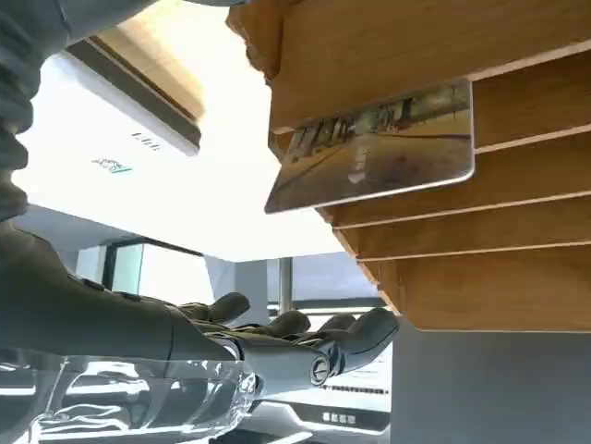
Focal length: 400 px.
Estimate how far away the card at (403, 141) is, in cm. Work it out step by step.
Real span ≈ 5.6 cm
Edge pixels: (282, 164), (474, 128)
Span in the image = √((474 − 282)² + (164 − 128)²) = 195 px
Depth = focal length × real span ÷ span in the image = 400 × 5.6 ÷ 195 = 11.5 cm
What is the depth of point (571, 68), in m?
0.117
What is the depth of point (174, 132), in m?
0.260
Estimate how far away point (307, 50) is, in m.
0.140
